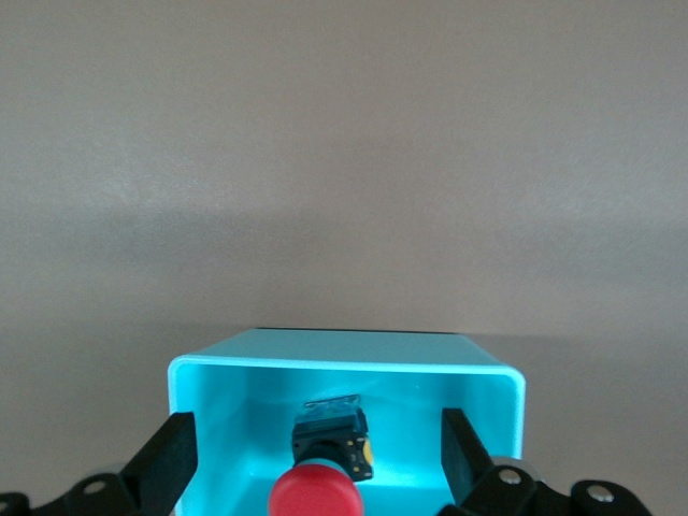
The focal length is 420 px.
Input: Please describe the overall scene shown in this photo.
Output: A bright blue, open container rests on a plain greyish-beige surface. Inside it is a black device with a rounded red part, and the black fingers of a gripper extend in from the lower left and lower right.
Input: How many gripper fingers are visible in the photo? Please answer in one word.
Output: Two
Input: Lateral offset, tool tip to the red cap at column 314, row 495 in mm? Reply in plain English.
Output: Looks like 2 mm left.
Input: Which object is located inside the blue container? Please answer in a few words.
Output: A black device with a red, rounded top
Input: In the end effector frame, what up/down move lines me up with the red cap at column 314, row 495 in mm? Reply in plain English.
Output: Estimate: 27 mm down.
